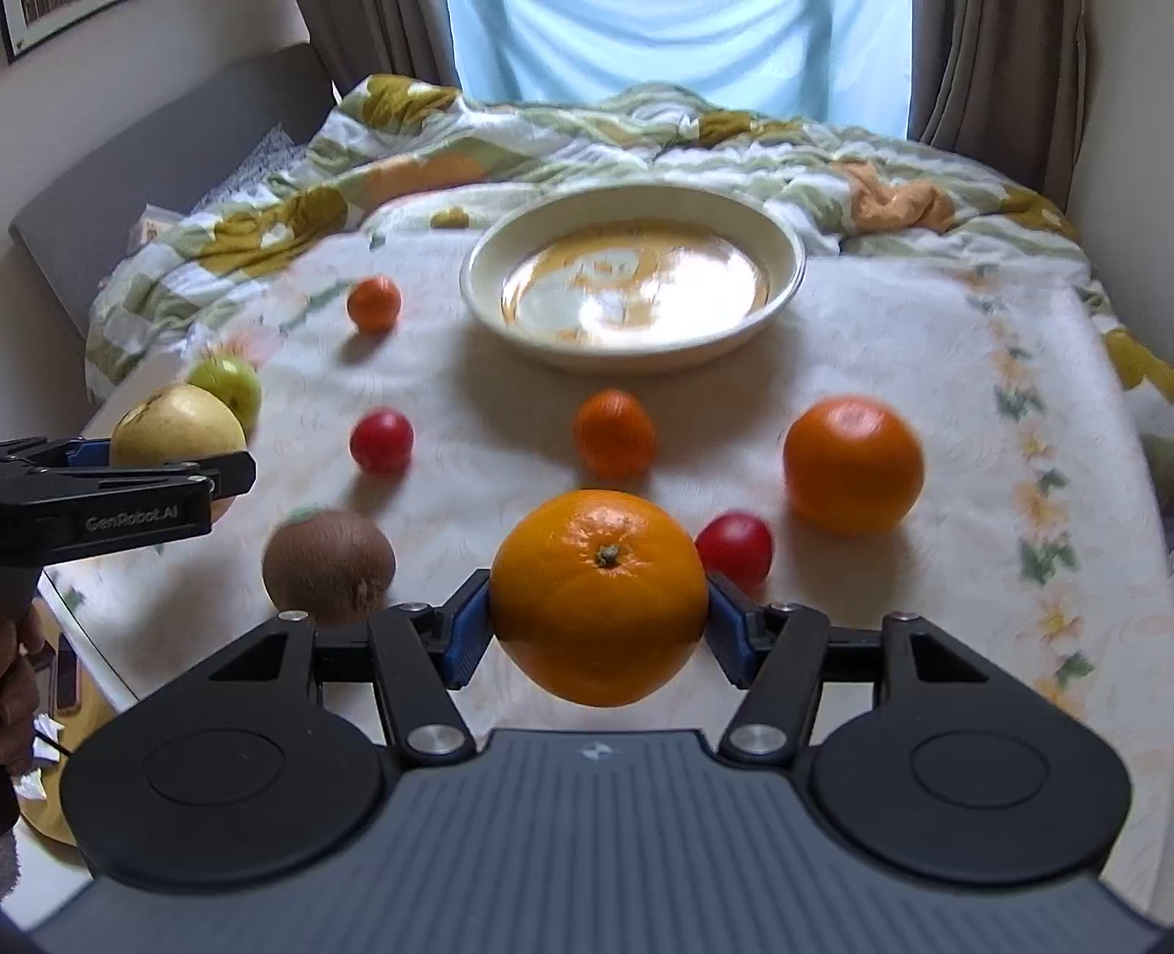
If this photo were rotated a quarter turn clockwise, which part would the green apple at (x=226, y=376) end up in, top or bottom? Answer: top
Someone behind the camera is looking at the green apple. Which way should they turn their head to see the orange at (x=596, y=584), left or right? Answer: right
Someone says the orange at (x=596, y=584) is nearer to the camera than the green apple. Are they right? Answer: yes
